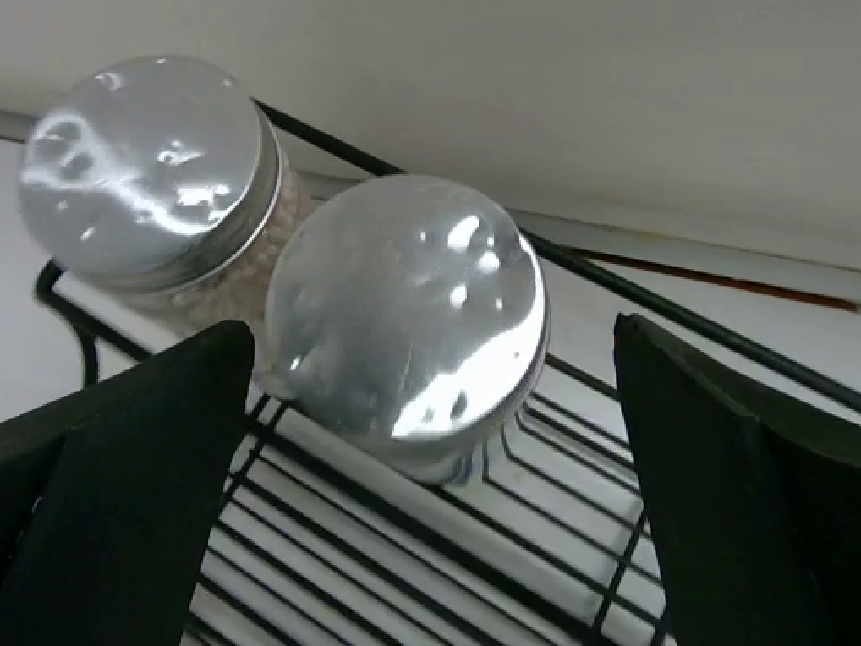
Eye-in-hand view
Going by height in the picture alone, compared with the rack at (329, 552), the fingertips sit higher.
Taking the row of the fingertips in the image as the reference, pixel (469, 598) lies below it.
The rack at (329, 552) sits 0.384 m from the camera.
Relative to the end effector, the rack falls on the left.
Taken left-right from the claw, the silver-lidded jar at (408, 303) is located 0.004 m to the left.
